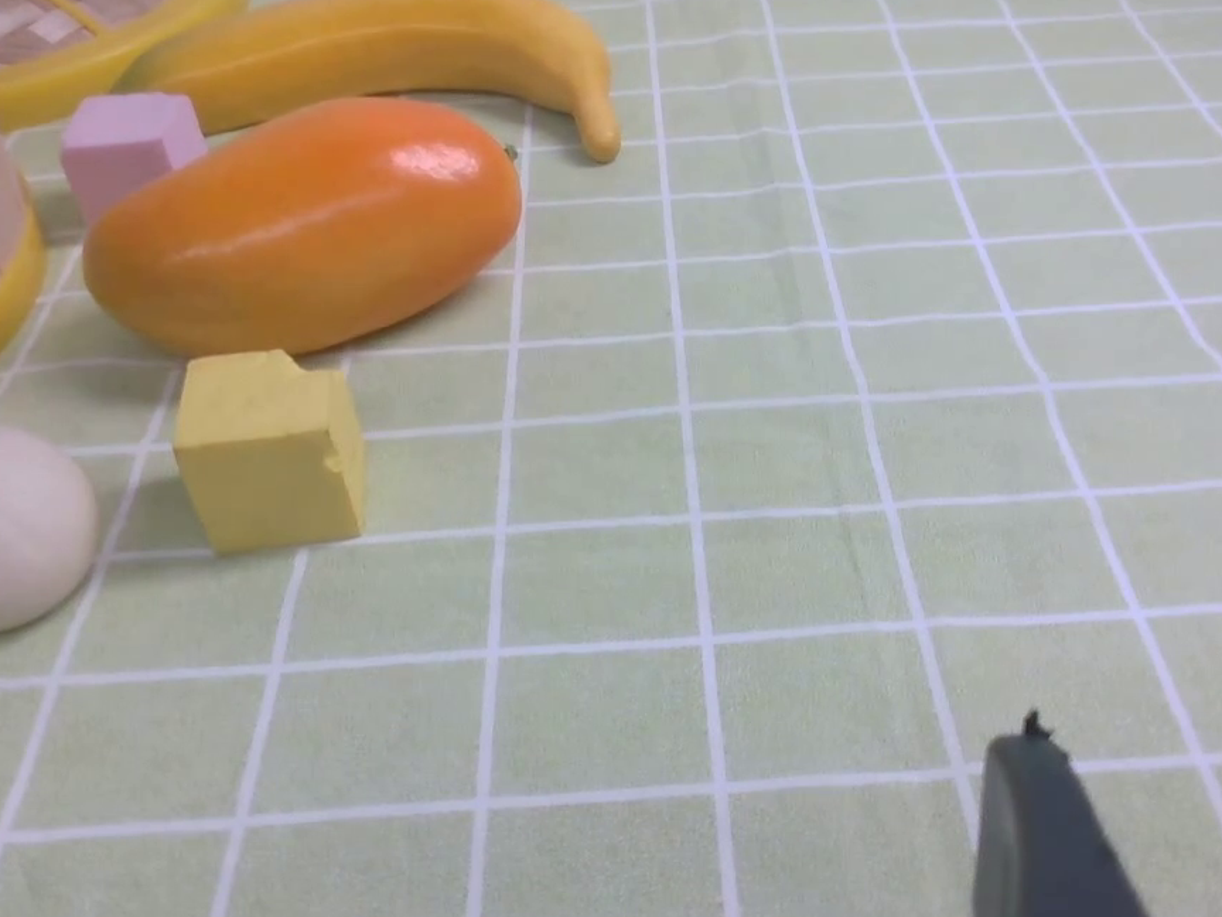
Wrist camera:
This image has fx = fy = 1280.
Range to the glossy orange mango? 13.8 in
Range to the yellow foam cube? 11.7 in
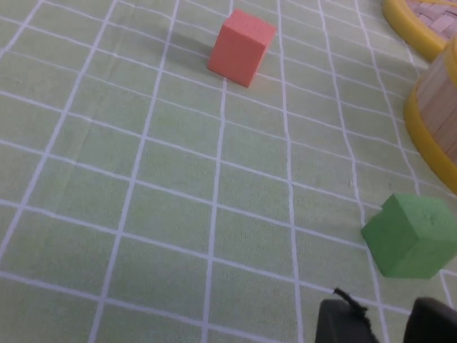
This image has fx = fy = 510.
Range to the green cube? 10.6 in
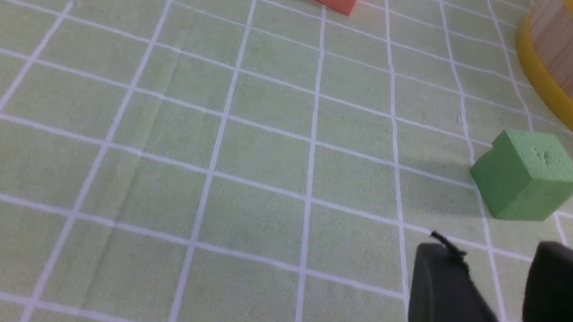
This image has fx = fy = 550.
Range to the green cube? 10.6 in
